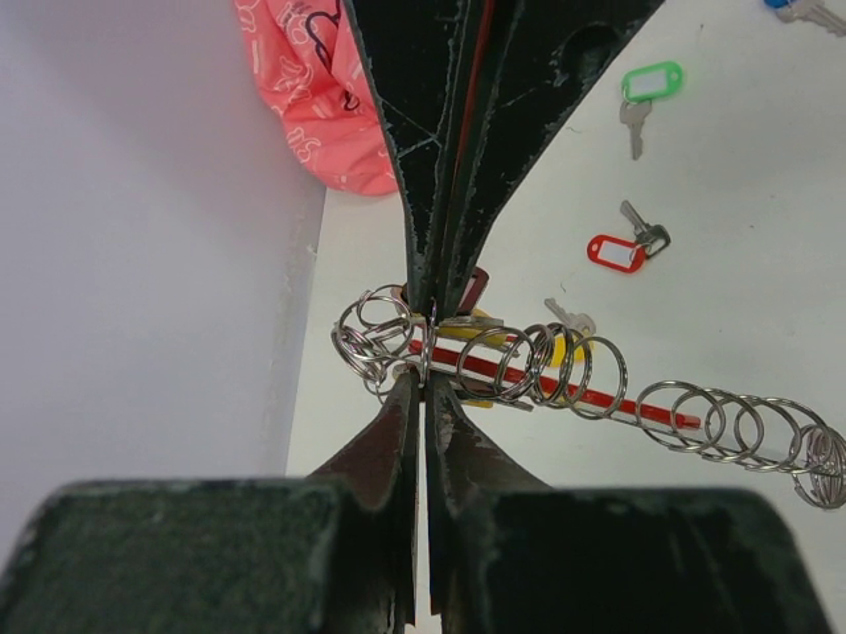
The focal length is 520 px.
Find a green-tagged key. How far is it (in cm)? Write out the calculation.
Pixel: (658, 79)
Opposite edges: (623, 90), (682, 75)
Size in pixels = sqrt((682 - 623)^2 + (90 - 75)^2) = 61 px
True size: about 4.2 cm
Depth = focal length * true size / size in pixels = 520 * 4.2 / 61 = 35.8 cm
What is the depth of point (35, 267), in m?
0.509
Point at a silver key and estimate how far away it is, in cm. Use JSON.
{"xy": [632, 112], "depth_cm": 39.5}
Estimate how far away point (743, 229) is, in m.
0.324
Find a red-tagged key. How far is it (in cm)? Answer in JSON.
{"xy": [624, 256], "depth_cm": 37.5}
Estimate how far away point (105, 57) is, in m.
0.559
